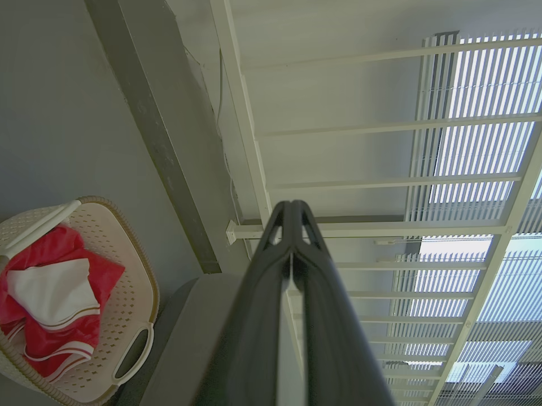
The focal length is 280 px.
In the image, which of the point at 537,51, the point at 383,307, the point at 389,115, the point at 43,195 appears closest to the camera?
the point at 43,195

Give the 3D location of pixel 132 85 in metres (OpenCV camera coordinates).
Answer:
(-0.320, -0.273, 0.637)

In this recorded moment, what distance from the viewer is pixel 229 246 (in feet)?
3.602

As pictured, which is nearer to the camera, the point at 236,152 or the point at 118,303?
the point at 118,303

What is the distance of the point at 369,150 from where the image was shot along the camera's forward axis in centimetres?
97.7

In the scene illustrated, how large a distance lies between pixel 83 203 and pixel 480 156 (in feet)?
3.294

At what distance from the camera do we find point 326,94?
91.6cm

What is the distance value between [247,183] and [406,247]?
695 mm

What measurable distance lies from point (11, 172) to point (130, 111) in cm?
31.6

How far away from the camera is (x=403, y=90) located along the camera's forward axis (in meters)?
0.860

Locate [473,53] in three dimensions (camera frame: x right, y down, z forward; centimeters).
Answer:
(55.1, -40.7, 69.8)

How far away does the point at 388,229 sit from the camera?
970 millimetres

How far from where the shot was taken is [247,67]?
27.92 inches

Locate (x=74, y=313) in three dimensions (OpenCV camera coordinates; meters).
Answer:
(-0.303, 0.170, 0.429)

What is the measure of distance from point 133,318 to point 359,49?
87.9cm

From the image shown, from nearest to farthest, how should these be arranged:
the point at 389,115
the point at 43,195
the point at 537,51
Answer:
1. the point at 43,195
2. the point at 537,51
3. the point at 389,115

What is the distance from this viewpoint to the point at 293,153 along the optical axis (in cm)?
103.7

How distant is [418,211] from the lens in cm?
99.2

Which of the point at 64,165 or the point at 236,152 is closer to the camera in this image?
the point at 64,165

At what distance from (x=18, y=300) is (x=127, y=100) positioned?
0.474 m

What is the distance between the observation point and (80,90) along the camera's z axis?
1.766 ft

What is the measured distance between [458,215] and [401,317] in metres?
0.547

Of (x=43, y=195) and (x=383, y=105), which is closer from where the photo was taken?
(x=43, y=195)
